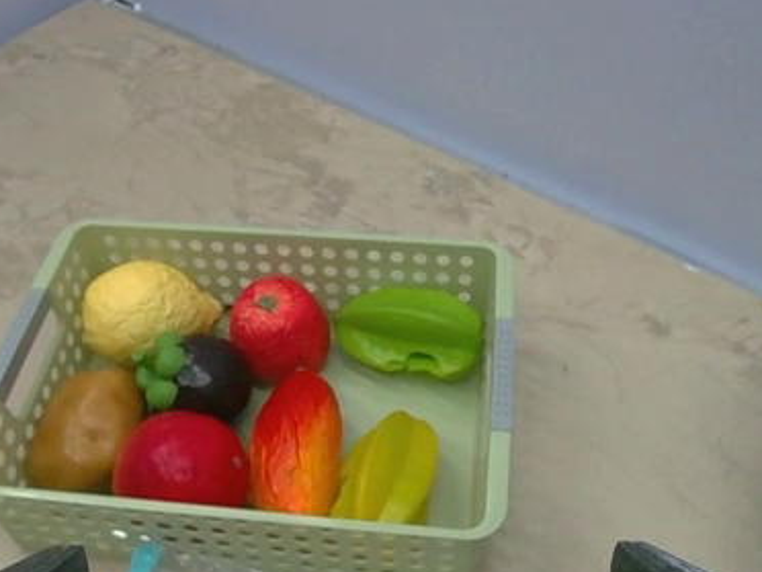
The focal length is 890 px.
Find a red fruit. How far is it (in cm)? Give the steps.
Position in the image: (183, 456)
Opposite edges: (123, 451), (246, 463)
Size in the image = √((246 - 123)² + (463 - 451)²) = 124 px
Actual size ≈ 6.7 cm
Depth = focal length × actual size / size in the image = 890 × 6.7 / 124 = 48.1 cm
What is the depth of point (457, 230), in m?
0.696
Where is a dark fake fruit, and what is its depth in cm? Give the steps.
Position in the image: (195, 378)
Opposite edges: (137, 366), (252, 383)
Size in the image = √((252 - 137)² + (383 - 366)²) = 116 px
Actual size ≈ 7.0 cm
Depth = focal length × actual size / size in the image = 890 × 7.0 / 116 = 53.7 cm
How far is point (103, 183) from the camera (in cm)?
74.9
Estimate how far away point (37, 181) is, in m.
0.755
